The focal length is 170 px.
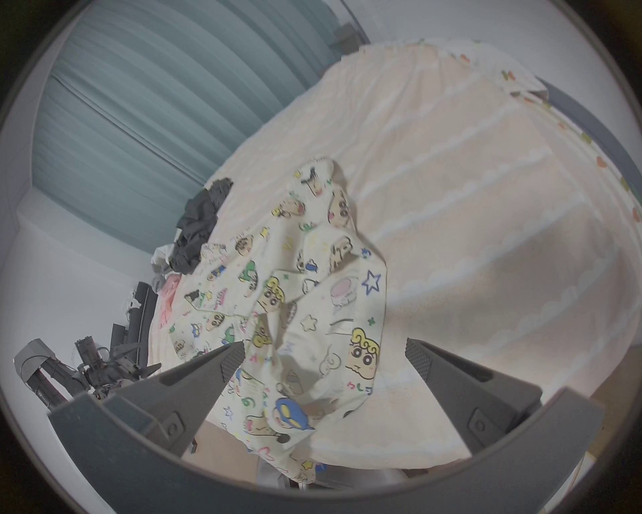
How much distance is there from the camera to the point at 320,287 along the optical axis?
0.684 ft

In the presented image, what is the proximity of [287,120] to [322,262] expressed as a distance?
2.568 feet

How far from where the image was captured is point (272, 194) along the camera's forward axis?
397 mm

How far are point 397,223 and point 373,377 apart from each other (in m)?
0.165

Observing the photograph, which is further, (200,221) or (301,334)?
(200,221)

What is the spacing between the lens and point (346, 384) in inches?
5.51

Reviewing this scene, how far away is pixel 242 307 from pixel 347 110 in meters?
0.482

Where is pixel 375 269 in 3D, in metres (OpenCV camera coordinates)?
(0.058, 0.014, 0.180)

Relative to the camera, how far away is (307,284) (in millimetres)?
218

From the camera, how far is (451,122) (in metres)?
0.170

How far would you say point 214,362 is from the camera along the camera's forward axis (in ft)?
0.200

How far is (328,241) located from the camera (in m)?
0.215

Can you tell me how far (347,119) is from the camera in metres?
0.326

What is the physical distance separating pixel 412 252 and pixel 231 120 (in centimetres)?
159.3

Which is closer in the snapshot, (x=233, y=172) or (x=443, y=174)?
(x=443, y=174)

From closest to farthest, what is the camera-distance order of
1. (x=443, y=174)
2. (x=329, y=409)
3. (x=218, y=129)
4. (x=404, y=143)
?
(x=329, y=409)
(x=443, y=174)
(x=404, y=143)
(x=218, y=129)

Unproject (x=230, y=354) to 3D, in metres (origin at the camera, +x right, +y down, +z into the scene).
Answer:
(-0.045, 0.049, 0.074)

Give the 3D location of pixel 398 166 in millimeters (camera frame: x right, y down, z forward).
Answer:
(109, -127, 214)

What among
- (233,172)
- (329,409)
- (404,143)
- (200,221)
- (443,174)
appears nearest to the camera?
(329,409)

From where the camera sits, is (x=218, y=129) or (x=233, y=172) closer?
(x=233, y=172)

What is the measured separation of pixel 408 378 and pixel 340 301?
0.102 m

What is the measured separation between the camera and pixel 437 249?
0.510 feet

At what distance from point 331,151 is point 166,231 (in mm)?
2415
